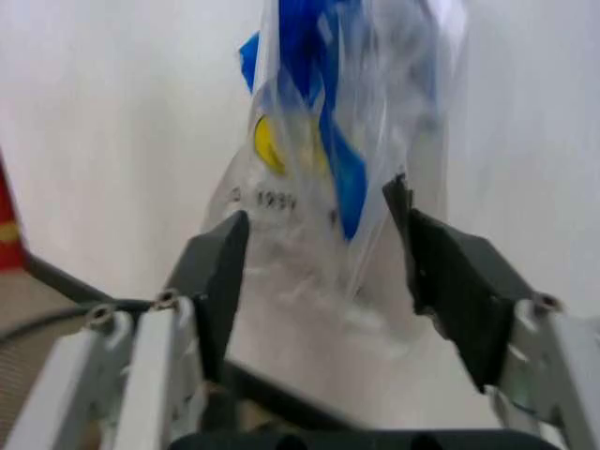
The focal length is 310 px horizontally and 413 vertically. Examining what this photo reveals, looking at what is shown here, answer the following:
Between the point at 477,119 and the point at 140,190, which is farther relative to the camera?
the point at 140,190

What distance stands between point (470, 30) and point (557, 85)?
8.1cm

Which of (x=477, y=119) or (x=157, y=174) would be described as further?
(x=157, y=174)

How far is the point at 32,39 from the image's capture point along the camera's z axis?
0.55m

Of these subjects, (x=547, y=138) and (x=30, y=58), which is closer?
(x=547, y=138)

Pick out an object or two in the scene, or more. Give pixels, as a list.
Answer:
- bag (338, 141)

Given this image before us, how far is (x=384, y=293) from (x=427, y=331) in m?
0.07

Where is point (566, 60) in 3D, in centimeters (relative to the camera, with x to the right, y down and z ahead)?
(22.7, -10.5, 25.2)

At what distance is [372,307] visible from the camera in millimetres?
394

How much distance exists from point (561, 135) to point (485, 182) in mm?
64

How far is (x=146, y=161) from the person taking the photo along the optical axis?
1.671 ft

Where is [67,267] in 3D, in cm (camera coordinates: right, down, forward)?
(-55.8, 7.3, 73.4)

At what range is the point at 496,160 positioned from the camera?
0.29 metres

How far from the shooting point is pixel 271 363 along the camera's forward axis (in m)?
0.51

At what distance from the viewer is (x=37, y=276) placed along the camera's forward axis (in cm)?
80.4

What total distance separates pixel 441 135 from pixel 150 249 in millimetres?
506

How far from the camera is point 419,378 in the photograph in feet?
1.31

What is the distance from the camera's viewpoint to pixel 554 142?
0.889 feet
